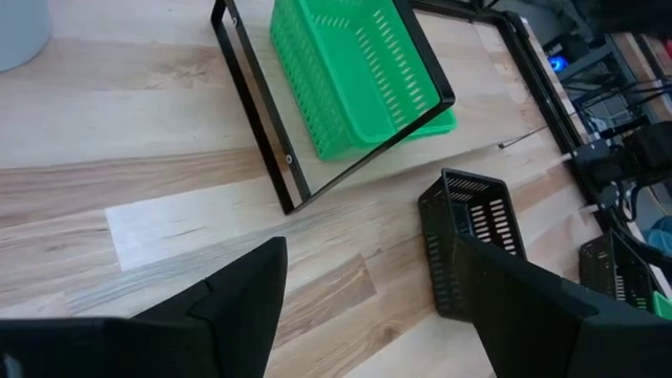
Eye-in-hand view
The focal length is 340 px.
In the camera picture, the vertical way to aim at the green basket seen at (353,66) is up.
The horizontal offset in the image from the tool tip to the black basket seen at (465,206) is 15 centimetres right.
Looking down the gripper's axis, the fingertips are behind the green basket seen at (353,66) by 25 centimetres.
